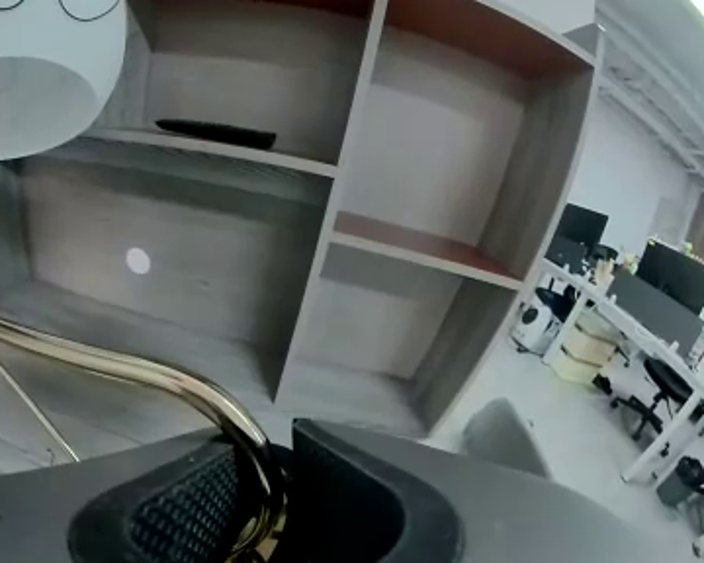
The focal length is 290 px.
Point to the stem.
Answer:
(67,352)

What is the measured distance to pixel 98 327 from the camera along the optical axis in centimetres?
40.4

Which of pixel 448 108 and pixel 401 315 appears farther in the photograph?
pixel 401 315

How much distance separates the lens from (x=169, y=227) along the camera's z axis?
16.06 inches

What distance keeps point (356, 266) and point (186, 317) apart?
321 millimetres

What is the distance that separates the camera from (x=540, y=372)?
227.7 centimetres

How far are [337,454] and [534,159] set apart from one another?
0.435 meters

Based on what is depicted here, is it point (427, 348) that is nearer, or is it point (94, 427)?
point (94, 427)

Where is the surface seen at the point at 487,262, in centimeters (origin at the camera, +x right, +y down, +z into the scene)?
(18.3, -2.4, 39.4)

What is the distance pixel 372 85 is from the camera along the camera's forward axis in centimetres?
35.9

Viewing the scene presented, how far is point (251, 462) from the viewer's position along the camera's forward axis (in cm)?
8.9

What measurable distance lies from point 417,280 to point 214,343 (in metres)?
0.368

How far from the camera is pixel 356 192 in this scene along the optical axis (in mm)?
422

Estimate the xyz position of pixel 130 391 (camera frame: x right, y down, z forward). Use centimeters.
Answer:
(-31.0, 16.5, 33.4)

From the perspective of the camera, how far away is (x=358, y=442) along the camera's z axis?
9.1cm

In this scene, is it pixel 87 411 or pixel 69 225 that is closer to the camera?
pixel 87 411

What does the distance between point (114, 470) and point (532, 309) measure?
3020 millimetres

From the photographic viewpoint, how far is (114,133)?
0.778ft
